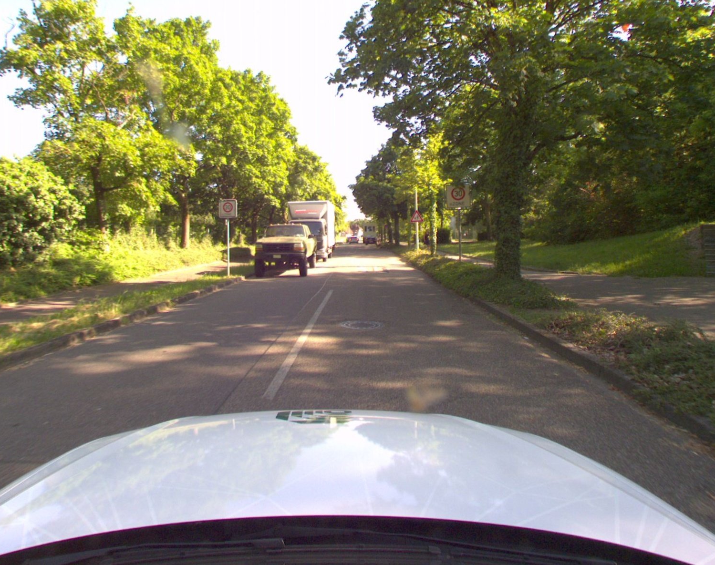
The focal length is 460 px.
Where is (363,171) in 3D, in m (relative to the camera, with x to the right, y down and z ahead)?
(0.42, -11.40, 47.43)

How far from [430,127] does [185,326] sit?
949 cm

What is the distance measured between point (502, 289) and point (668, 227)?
490 inches

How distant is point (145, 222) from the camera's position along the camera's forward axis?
2116 cm

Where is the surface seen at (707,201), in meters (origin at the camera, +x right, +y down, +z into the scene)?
(12.80, -3.07, 18.48)

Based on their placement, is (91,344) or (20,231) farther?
(20,231)

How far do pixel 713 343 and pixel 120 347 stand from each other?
7.47 metres

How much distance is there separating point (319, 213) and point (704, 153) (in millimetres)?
17503

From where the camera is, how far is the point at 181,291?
12.1 meters

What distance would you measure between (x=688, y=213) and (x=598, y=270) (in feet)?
20.3

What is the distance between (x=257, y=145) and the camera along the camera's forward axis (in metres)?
24.3

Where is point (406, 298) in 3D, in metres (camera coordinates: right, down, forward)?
(1.11, 0.35, 11.63)

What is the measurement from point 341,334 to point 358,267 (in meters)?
14.6

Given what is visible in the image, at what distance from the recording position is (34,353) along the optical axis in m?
5.93

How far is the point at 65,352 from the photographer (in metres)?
6.22

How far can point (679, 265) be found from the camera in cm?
1497

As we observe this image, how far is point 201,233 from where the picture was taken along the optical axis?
2899 cm

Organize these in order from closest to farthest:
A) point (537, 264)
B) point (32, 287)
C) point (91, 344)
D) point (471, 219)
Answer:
point (91, 344)
point (32, 287)
point (537, 264)
point (471, 219)

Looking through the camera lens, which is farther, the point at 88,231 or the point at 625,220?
the point at 625,220

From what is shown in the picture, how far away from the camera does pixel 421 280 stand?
16.3 meters

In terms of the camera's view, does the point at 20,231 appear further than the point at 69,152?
No

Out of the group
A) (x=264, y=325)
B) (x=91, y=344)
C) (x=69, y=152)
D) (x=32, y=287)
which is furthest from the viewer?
(x=69, y=152)

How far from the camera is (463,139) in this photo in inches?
531
